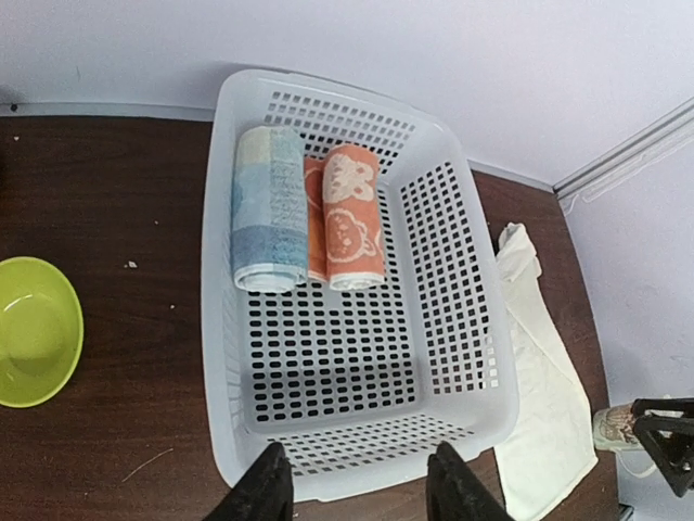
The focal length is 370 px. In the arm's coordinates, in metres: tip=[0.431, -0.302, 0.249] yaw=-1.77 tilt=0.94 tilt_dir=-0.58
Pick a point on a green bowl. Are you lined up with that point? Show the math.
Green bowl: pixel (41, 328)
Where the gripper would land, going straight down: (243, 434)
Error right in the picture ≈ -0.184 m
Error up in the picture ≈ 0.058 m
Picture right, in the arm's axes = (cos(yaw), sin(yaw)) = (cos(-1.77), sin(-1.77)) = (-0.198, -0.980)
Picture up, in the arm's axes = (-sin(yaw), cos(yaw)) = (0.980, -0.198)
Move = error right × picture right + error up × picture up = -0.184 × (-0.198, -0.980) + 0.058 × (0.980, -0.198) = (0.093, 0.169) m
Goal = tip + move = (0.431, -0.302) + (0.093, 0.169) = (0.524, -0.133) m
Distance to move = √(0.093² + 0.169²) = 0.193 m
Lined up (within 0.02 m)? 0.193 ≥ 0.02, so no
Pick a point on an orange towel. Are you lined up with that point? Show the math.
Orange towel: pixel (319, 263)
Where the gripper would land, going straight down: (243, 434)
Error right in the picture ≈ 0.054 m
Error up in the picture ≈ 0.155 m
Picture right, in the arm's axes = (cos(yaw), sin(yaw)) = (cos(-1.77), sin(-1.77)) = (-0.198, -0.980)
Picture up, in the arm's axes = (-sin(yaw), cos(yaw)) = (0.980, -0.198)
Move = error right × picture right + error up × picture up = 0.054 × (-0.198, -0.980) + 0.155 × (0.980, -0.198) = (0.141, -0.084) m
Goal = tip + move = (0.431, -0.302) + (0.141, -0.084) = (0.572, -0.386) m
Distance to move = √(0.141² + (-0.084)²) = 0.164 m
Lined up (within 0.02 m)? 0.164 ≥ 0.02, so no
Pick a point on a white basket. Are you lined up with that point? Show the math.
White basket: pixel (360, 379)
Where the gripper would land, going straight down: (243, 434)
Error right in the picture ≈ 0.116 m
Error up in the picture ≈ 0.057 m
Picture right, in the arm's axes = (cos(yaw), sin(yaw)) = (cos(-1.77), sin(-1.77)) = (-0.198, -0.980)
Picture up, in the arm's axes = (-sin(yaw), cos(yaw)) = (0.980, -0.198)
Move = error right × picture right + error up × picture up = 0.116 × (-0.198, -0.980) + 0.057 × (0.980, -0.198) = (0.033, -0.125) m
Goal = tip + move = (0.431, -0.302) + (0.033, -0.125) = (0.464, -0.427) m
Distance to move = √(0.033² + (-0.125)²) = 0.129 m
Lined up (within 0.02 m)? 0.129 ≥ 0.02, so no
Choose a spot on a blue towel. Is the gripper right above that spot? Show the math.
Blue towel: pixel (268, 192)
Where the gripper would land, going straight down: (243, 434)
Error right in the picture ≈ -0.008 m (measured in the arm's xy plane; from this camera angle, the point appears right of the landing spot)
Error up in the picture ≈ 0.190 m
Picture right, in the arm's axes = (cos(yaw), sin(yaw)) = (cos(-1.77), sin(-1.77)) = (-0.198, -0.980)
Picture up, in the arm's axes = (-sin(yaw), cos(yaw)) = (0.980, -0.198)
Move = error right × picture right + error up × picture up = -0.008 × (-0.198, -0.980) + 0.190 × (0.980, -0.198) = (0.188, -0.030) m
Goal = tip + move = (0.431, -0.302) + (0.188, -0.030) = (0.619, -0.332) m
Distance to move = √(0.188² + (-0.030)²) = 0.190 m
Lined up (within 0.02 m)? 0.190 ≥ 0.02, so no
